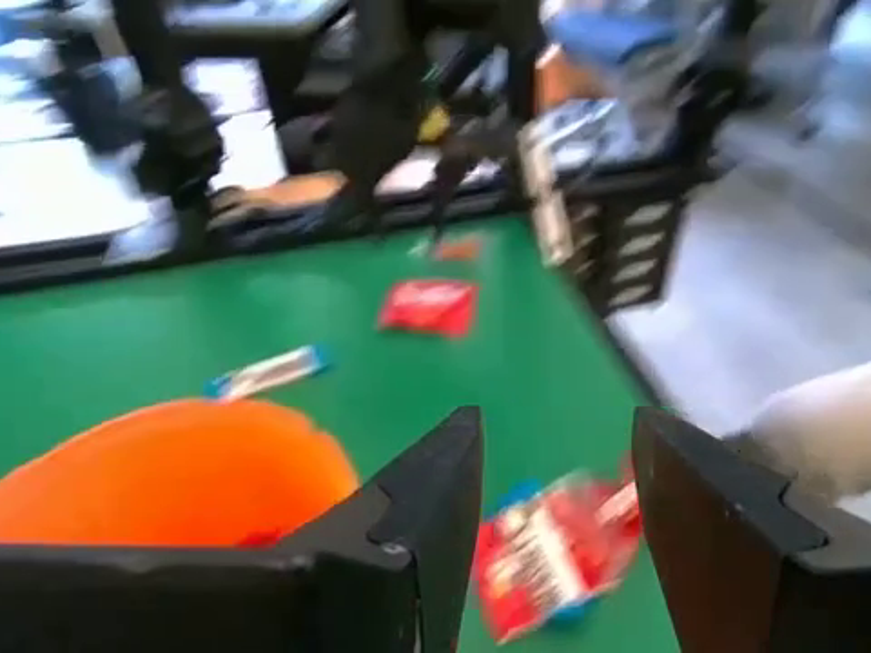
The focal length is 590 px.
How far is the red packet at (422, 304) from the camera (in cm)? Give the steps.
Real span ≈ 8.5 cm
Edge pixels: (385, 300), (472, 311)
Span in pixels = √((472 − 385)² + (311 − 300)²) = 88 px
Distance = focal length × real span ÷ span in pixels = 590 × 8.5 ÷ 88 = 57.0 cm
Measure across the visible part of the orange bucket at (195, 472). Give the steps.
Real span ≈ 15.8 cm
Edge pixels: (4, 477), (353, 471)
Span in pixels = √((353 − 4)² + (477 − 471)²) = 349 px
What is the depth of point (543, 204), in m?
0.64
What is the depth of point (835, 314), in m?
1.83
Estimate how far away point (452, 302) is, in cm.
57.1
